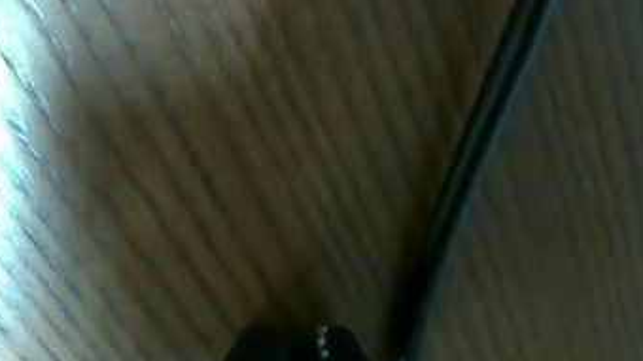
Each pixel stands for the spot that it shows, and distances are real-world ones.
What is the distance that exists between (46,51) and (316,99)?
0.04 metres

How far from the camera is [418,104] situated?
0.290 ft

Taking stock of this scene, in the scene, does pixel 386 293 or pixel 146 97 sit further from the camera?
pixel 386 293

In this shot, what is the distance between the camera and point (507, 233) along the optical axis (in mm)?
102

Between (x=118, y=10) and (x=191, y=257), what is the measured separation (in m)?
0.04

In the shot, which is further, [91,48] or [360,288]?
[360,288]

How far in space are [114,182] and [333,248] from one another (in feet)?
0.11

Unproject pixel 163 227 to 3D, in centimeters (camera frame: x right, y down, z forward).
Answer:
(-2.2, 0.7, 8.6)

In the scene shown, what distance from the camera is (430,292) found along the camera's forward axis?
0.332 feet

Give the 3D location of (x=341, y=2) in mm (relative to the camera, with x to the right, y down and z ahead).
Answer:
(3, -23, 79)

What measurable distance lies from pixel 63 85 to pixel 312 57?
0.03 meters

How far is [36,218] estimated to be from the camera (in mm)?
80

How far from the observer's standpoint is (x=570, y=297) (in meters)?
0.11

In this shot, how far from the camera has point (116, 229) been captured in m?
0.08

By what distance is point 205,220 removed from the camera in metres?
0.09

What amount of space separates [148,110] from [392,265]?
1.78 inches

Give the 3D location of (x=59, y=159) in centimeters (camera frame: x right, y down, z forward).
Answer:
(-3.4, -0.3, 7.8)

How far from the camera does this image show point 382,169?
0.09 m

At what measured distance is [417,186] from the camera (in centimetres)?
9.4

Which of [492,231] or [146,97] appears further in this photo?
[492,231]

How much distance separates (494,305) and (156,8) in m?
0.07
